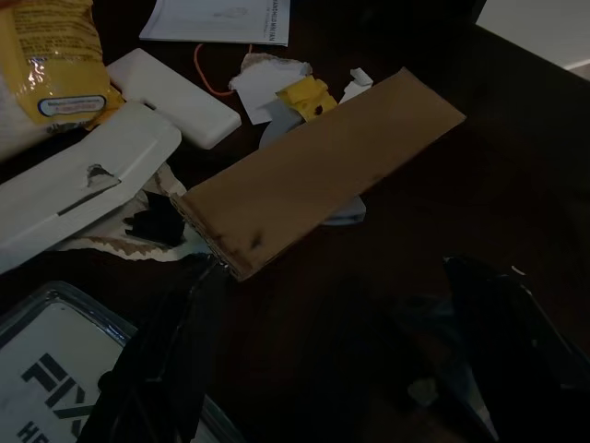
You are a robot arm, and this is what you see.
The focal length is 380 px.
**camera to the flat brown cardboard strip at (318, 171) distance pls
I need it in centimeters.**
16.4 centimeters

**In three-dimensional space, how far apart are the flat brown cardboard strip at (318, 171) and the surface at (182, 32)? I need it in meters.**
0.143 meters

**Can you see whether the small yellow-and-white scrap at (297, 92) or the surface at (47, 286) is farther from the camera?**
the small yellow-and-white scrap at (297, 92)

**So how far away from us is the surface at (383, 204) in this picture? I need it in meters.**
0.172 meters

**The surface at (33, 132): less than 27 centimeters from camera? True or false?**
true

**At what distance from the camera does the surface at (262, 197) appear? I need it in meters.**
0.152 meters

